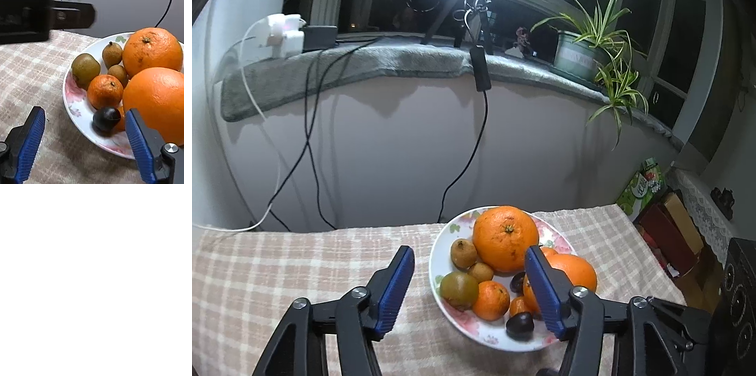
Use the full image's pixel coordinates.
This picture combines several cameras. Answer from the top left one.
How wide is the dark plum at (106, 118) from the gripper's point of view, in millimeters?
21 millimeters.
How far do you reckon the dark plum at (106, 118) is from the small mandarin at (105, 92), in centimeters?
3.1 centimeters.
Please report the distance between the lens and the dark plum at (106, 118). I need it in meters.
0.160 meters.
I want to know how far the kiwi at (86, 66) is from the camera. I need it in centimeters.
19.8 centimeters.
